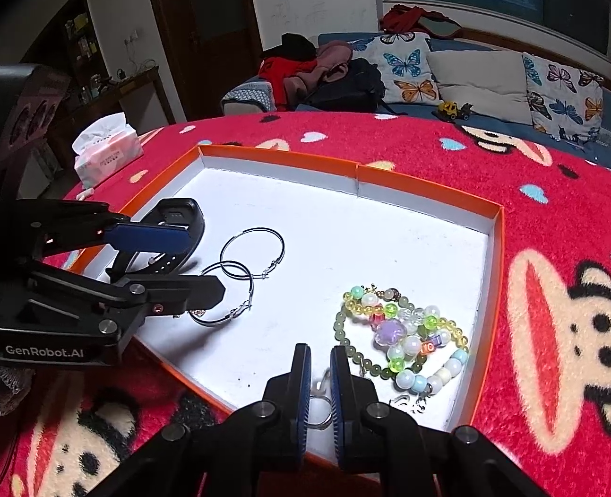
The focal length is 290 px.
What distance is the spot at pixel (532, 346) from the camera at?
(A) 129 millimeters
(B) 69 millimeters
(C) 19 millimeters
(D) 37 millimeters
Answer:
(A)
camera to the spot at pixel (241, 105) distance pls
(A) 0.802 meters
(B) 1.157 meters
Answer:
(B)
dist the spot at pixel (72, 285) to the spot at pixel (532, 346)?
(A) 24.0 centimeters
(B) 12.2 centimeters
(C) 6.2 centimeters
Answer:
(A)
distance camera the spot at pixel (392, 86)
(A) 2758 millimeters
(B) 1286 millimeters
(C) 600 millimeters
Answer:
(B)
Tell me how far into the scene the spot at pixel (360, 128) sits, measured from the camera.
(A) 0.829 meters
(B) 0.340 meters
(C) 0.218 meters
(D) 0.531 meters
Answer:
(B)
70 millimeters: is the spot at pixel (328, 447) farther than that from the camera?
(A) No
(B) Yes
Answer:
(B)
